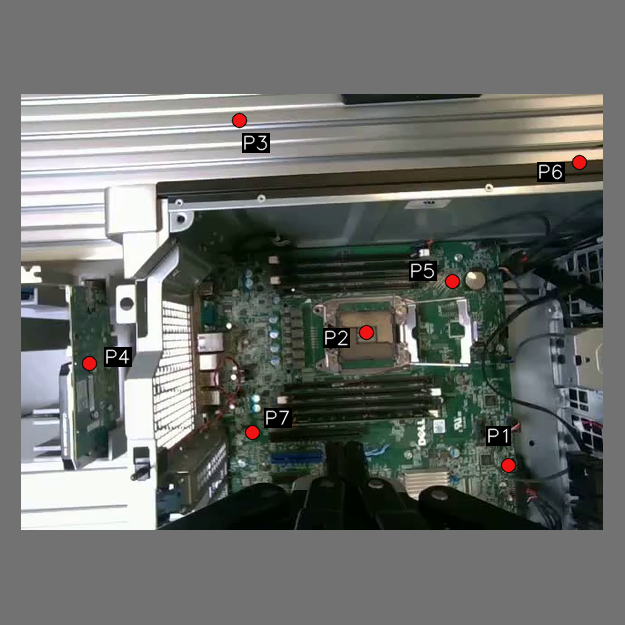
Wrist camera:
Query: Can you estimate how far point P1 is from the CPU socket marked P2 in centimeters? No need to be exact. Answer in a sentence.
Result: It's about 19 cm.
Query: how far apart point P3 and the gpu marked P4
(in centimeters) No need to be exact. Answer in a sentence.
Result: It comes to 30 cm.
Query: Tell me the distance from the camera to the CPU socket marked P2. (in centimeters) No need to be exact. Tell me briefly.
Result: 36 cm from the camera.
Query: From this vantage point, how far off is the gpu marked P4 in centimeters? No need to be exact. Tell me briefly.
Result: Maybe 32 cm.
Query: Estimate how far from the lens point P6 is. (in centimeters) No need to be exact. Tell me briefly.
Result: 22 cm from the camera.
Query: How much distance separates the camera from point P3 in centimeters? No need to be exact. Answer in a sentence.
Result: It's roughly 39 cm from the lens.
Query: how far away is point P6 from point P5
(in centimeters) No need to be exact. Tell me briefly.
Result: About 16 cm.
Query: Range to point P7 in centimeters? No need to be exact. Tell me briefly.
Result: Close to 36 cm.
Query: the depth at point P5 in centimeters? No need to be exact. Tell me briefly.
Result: 36 cm, roughly.
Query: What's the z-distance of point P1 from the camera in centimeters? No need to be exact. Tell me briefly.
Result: 35 cm, roughly.
